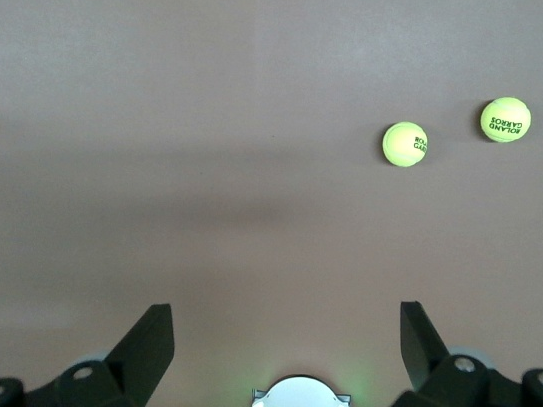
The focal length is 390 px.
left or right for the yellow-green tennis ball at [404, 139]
It's right for the yellow-green tennis ball at [404, 139].

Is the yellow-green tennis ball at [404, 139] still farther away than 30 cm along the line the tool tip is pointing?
yep

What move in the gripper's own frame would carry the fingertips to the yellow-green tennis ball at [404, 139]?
The gripper should go 15.1 cm right, 5.5 cm up and 41.8 cm forward.

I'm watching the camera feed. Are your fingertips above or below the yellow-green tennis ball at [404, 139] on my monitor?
The fingertips appear below the yellow-green tennis ball at [404, 139] in the shot.

